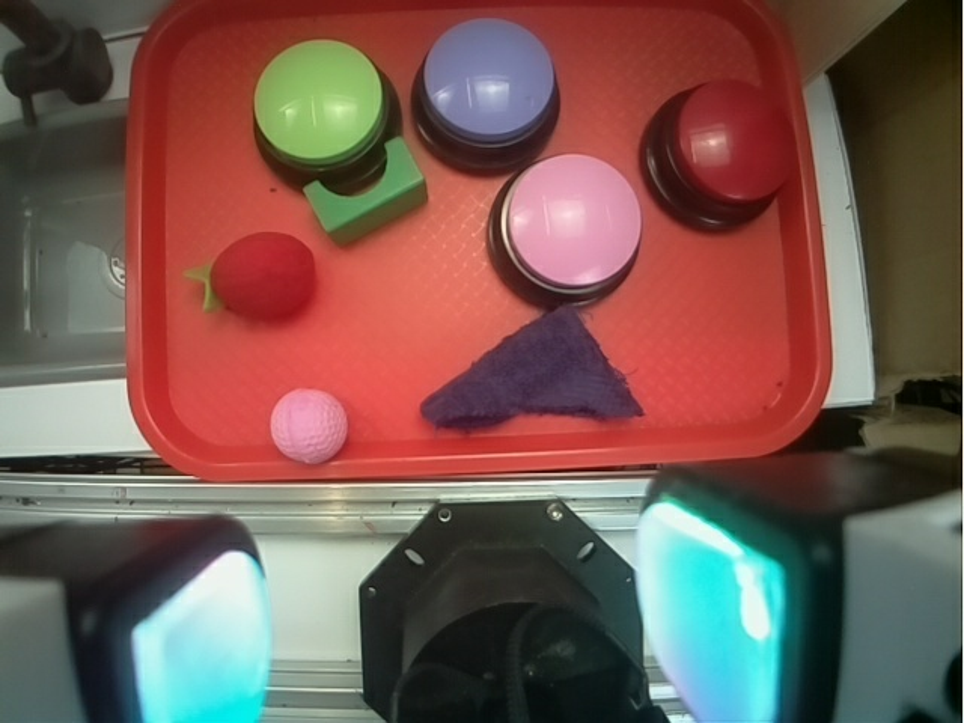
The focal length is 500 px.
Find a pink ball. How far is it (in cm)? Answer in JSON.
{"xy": [309, 424], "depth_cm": 25.8}
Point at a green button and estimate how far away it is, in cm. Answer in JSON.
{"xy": [320, 98], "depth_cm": 26.0}
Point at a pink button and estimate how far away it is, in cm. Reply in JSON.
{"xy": [571, 225], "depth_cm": 26.4}
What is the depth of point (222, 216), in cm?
29.4
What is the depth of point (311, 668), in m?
0.281
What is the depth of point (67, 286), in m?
0.299
